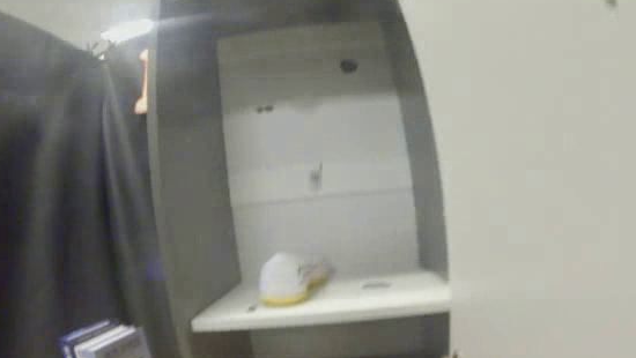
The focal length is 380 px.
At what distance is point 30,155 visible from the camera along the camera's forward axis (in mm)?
799

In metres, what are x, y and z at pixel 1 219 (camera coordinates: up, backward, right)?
(-0.037, -0.670, -0.742)

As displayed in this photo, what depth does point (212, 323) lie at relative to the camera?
1.349 feet

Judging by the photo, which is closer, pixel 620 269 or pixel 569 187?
pixel 620 269

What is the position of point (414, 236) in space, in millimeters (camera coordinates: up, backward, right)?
(-116, -685, 180)

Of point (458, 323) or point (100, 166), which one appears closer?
point (458, 323)

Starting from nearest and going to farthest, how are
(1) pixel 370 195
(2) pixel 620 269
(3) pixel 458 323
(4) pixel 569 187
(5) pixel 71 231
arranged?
(2) pixel 620 269 < (4) pixel 569 187 < (3) pixel 458 323 < (1) pixel 370 195 < (5) pixel 71 231

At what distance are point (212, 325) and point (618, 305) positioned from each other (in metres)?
0.417

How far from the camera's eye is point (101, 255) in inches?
36.78

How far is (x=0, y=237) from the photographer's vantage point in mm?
655

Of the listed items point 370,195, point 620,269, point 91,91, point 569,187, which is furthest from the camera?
point 91,91

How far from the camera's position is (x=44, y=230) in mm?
784

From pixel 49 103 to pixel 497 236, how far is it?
1.140 meters

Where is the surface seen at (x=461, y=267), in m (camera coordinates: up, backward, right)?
(-0.102, -0.378, 0.156)

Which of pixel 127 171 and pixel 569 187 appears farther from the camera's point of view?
pixel 127 171

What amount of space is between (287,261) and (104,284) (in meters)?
0.737

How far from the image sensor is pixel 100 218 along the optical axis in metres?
0.972

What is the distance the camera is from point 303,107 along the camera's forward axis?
74.6 centimetres

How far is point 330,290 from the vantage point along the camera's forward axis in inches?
20.12

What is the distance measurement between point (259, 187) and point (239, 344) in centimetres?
33.4

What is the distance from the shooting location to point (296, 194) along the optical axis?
710 millimetres

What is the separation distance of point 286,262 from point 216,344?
7.12 inches

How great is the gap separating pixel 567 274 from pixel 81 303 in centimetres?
104.2
